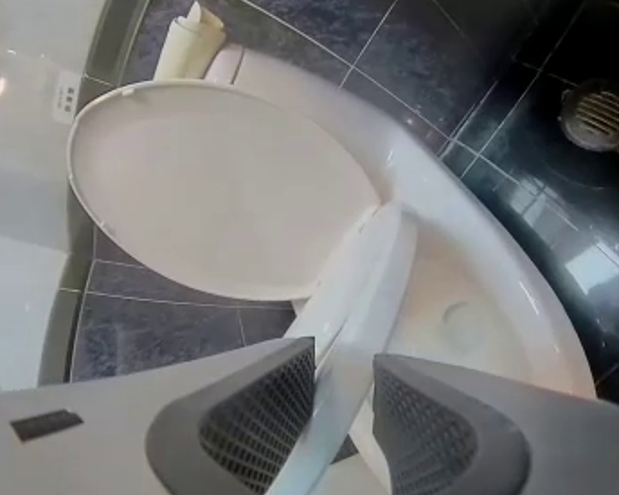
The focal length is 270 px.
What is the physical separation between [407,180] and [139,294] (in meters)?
0.691

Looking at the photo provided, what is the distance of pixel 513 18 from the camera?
1.460 feet

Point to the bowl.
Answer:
[486, 321]

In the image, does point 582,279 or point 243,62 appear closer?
point 243,62

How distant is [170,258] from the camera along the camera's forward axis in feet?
1.448

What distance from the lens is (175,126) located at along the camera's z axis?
0.308 m

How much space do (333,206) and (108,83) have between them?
46.5cm

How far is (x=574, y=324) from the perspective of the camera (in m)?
0.421

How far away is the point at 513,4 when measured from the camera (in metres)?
0.413

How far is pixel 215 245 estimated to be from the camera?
0.437 m

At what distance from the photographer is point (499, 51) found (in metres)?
0.516

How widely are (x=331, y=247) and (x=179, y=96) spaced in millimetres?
313

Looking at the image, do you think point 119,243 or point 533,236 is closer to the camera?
point 119,243

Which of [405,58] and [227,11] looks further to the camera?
[405,58]

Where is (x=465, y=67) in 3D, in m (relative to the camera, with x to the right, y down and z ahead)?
(0.398, -0.464, 0.539)

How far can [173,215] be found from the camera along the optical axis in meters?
0.394

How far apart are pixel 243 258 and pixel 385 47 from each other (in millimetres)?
517

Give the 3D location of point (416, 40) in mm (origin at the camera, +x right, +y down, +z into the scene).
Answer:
(229, -458, 468)
